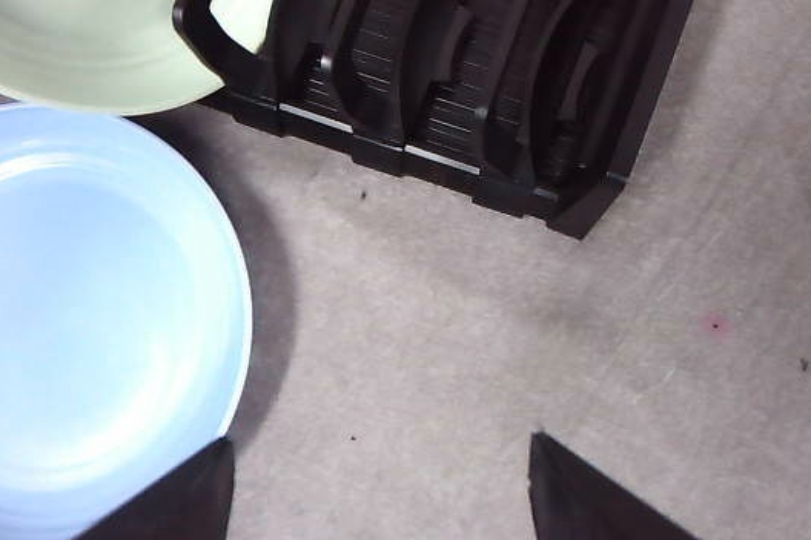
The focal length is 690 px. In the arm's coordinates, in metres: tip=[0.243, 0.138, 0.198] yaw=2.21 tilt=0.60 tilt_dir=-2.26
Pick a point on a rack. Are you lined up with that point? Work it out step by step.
Rack: at (458, 65)
Going straight down, the gripper lands at: (444, 447)
Offset right in the image: about 0.010 m
Offset up in the image: about 0.164 m
Image right, in the arm's axes = (cos(yaw), sin(yaw)) = (cos(2.21), sin(2.21)) = (-0.597, 0.803)
Image up, in the arm's axes = (-sin(yaw), cos(yaw)) = (-0.803, -0.597)
Move = offset right * image right + offset up * image up = 0.010 * (-0.597, 0.803) + 0.164 * (-0.803, -0.597) = (-0.138, -0.090) m
Goal = tip + move = (0.243, 0.138) + (-0.138, -0.090) = (0.105, 0.048) m
Length of the move = sqrt((-0.138)^2 + (-0.090)^2) = 0.165 m
Lined up (within 0.02 m)? 0.165 >= 0.02, so no
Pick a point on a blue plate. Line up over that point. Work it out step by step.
Blue plate: at (45, 325)
Going straight down, the gripper lands at: (444, 447)
Offset right in the image: about -0.175 m
Offset up in the image: about 0.051 m
Image right, in the arm's axes = (cos(yaw), sin(yaw)) = (cos(2.21), sin(2.21)) = (-0.597, 0.803)
Image up, in the arm's axes = (-sin(yaw), cos(yaw)) = (-0.803, -0.597)
Move = offset right * image right + offset up * image up = -0.175 * (-0.597, 0.803) + 0.051 * (-0.803, -0.597) = (0.064, -0.171) m
Goal = tip + move = (0.243, 0.138) + (0.064, -0.171) = (0.307, -0.033) m
Length of the move = sqrt(0.064^2 + (-0.171)^2) = 0.183 m
Lined up to begin with (within 0.02 m)? 0.183 >= 0.02, so no
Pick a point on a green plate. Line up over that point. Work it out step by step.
Green plate: at (45, 5)
Going straight down, the gripper lands at: (444, 447)
Offset right in the image: about -0.150 m
Offset up in the image: about 0.170 m
Image right, in the arm's axes = (cos(yaw), sin(yaw)) = (cos(2.21), sin(2.21)) = (-0.597, 0.803)
Image up, in the arm's axes = (-sin(yaw), cos(yaw)) = (-0.803, -0.597)
Move = offset right * image right + offset up * image up = -0.150 * (-0.597, 0.803) + 0.170 * (-0.803, -0.597) = (-0.047, -0.222) m
Goal = tip + move = (0.243, 0.138) + (-0.047, -0.222) = (0.196, -0.084) m
Length of the move = sqrt((-0.047)^2 + (-0.222)^2) = 0.227 m
Lined up to begin with (within 0.02 m)? 0.227 >= 0.02, so no
